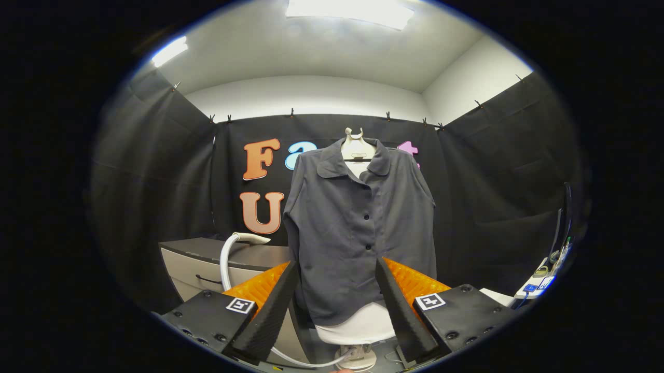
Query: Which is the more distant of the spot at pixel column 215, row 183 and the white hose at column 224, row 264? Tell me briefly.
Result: The spot at pixel column 215, row 183 is more distant.
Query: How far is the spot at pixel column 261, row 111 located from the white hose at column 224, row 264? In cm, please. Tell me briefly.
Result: Roughly 198.1 centimeters in a straight line.
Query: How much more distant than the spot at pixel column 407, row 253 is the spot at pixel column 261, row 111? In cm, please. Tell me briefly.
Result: 123.1 centimeters, approximately.
